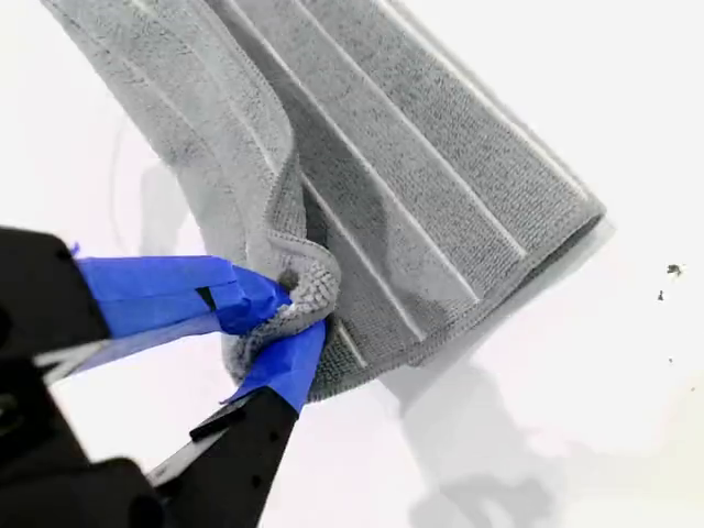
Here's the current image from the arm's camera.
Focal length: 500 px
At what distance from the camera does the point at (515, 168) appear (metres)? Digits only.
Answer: 0.159
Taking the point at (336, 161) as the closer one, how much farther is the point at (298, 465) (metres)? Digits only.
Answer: 0.051
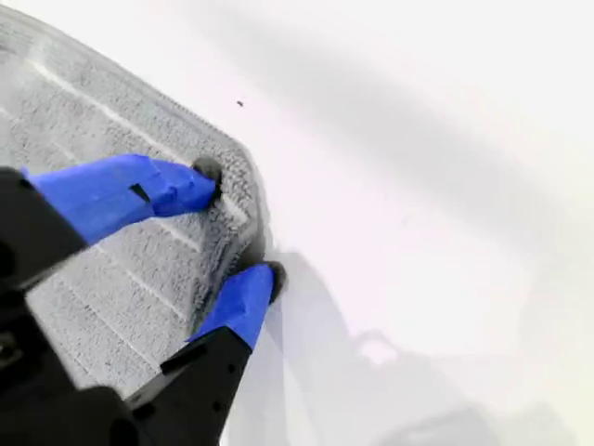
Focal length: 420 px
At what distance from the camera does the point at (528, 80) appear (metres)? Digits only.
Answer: 0.116
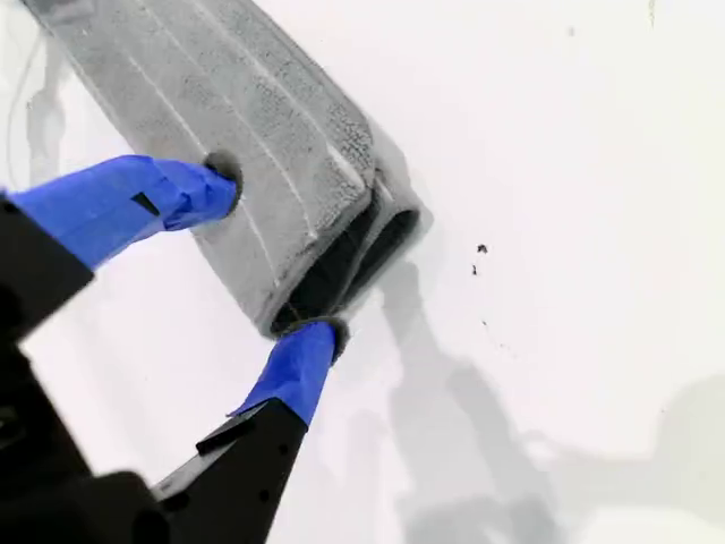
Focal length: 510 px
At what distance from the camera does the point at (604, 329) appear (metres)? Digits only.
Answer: 0.166
